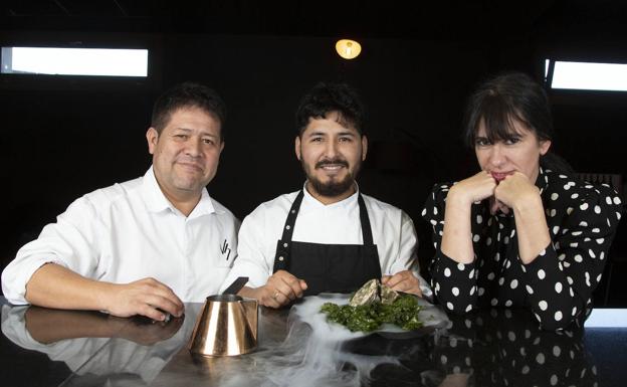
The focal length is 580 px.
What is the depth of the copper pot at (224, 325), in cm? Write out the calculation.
Edge pixels: (192, 334), (258, 333)
Real span ~ 8.7 cm
Span in the image = sqrt((258 - 192)**2 + (334 - 333)**2) = 66 px
Depth = focal length * real span / span in the image = 580 * 8.7 / 66 = 76.5 cm
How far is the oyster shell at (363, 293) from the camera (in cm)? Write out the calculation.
Edge pixels: (349, 300), (380, 291)
Real span ~ 5.3 cm
Span in the image = sqrt((380 - 349)**2 + (300 - 291)**2) = 32 px
Depth = focal length * real span / span in the image = 580 * 5.3 / 32 = 96.1 cm
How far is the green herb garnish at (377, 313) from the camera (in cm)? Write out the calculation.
Edge pixels: (322, 313), (420, 306)
Real span ~ 15.5 cm
Span in the image = sqrt((420 - 322)**2 + (313 - 306)**2) = 98 px
Depth = focal length * real span / span in the image = 580 * 15.5 / 98 = 91.7 cm
